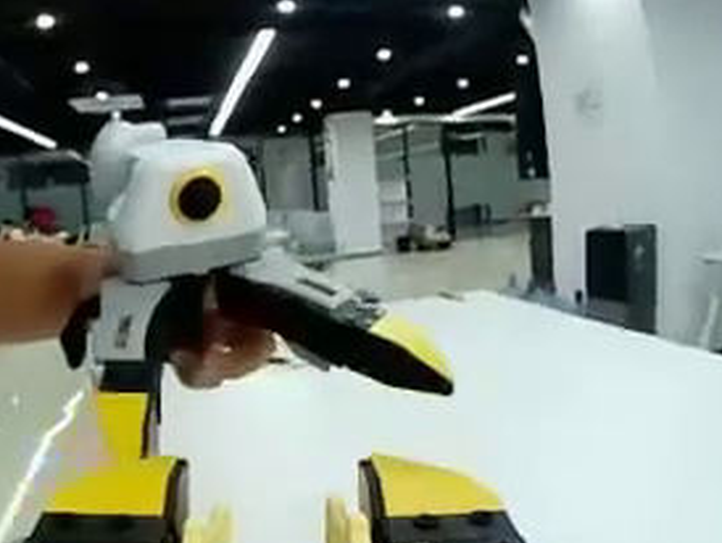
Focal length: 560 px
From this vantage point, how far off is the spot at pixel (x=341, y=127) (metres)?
Approximately 6.27 m.
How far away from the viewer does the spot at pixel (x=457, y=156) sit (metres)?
Approximately 6.34 m.
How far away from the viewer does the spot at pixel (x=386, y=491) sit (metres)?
Approximately 0.09 m.
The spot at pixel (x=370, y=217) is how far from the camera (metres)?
Approximately 6.45 m.
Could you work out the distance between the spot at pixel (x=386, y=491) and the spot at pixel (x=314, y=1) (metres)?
Approximately 4.06 m.
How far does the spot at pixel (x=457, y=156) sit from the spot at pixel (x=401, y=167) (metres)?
Approximately 0.66 m.
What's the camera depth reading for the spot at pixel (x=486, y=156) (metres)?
Approximately 6.23 m.
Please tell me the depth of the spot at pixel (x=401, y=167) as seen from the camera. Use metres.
Approximately 6.43 m.
